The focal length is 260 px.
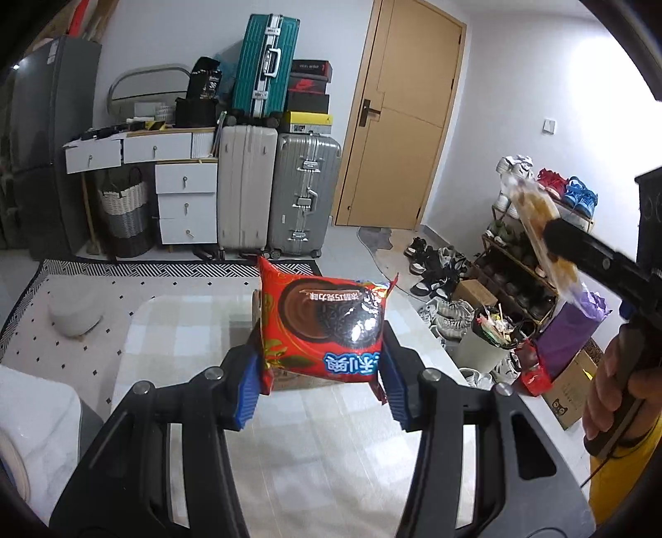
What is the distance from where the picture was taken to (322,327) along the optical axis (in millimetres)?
107

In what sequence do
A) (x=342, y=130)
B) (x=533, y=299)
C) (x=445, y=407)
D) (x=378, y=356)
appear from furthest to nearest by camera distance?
(x=342, y=130), (x=533, y=299), (x=378, y=356), (x=445, y=407)

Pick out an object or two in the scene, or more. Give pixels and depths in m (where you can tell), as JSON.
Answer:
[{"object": "shoe rack", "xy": [517, 265]}, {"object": "cookie pack", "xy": [327, 327], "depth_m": 0.107}, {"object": "table", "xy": [323, 451], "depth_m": 0.329}]

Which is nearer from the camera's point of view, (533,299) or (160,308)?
(160,308)

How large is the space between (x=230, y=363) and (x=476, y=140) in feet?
9.68

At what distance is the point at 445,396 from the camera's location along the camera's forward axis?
7.3 cm

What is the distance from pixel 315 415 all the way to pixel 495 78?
3113 mm

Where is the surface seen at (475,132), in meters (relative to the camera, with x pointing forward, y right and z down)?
(2.140, 1.601, -1.406)

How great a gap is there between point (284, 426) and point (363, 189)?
2393 millimetres

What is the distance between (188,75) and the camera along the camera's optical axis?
1.13 meters

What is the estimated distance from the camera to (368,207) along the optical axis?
261.6 cm

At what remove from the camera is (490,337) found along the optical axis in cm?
99.1

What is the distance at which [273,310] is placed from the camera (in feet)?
0.36

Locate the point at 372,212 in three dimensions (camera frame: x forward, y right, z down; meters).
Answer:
(2.662, 0.493, -0.535)

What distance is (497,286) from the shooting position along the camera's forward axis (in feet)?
5.18

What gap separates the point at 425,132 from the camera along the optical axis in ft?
7.61

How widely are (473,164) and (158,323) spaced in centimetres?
286.6

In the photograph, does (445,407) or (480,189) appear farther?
(480,189)
